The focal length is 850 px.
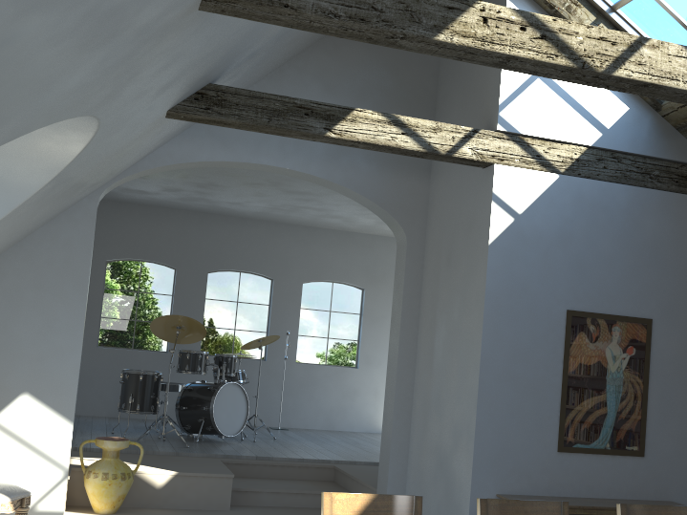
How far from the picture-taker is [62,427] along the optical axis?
641 cm

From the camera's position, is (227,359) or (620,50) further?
(227,359)

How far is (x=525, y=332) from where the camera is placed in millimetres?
6156

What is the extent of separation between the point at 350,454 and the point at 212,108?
503cm

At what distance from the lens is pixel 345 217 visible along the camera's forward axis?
37.3 feet

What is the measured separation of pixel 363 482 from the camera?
7656 millimetres

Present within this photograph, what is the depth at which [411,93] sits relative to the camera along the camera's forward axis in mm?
7454

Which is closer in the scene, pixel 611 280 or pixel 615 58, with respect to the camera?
pixel 615 58

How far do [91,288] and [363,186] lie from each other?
567 cm

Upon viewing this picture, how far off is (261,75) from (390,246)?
6149mm

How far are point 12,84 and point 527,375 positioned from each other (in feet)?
13.8

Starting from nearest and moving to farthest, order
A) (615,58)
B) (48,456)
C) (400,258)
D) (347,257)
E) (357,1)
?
(357,1) < (615,58) < (48,456) < (400,258) < (347,257)

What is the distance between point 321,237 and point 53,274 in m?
6.29

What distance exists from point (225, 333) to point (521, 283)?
6.67 metres

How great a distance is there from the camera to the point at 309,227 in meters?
12.4

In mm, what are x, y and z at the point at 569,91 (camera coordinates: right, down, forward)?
(1706, -1250, 6431)

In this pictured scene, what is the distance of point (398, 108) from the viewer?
7408 mm

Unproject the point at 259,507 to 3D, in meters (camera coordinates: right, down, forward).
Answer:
(-0.77, 2.29, 7.66)

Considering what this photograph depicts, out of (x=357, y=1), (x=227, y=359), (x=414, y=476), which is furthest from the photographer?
(x=227, y=359)

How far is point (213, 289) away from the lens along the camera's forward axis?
12078 millimetres

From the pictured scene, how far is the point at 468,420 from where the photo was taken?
610cm

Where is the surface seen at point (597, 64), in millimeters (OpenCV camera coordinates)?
(1255, -951, 4220)

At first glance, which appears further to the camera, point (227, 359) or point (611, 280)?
point (227, 359)
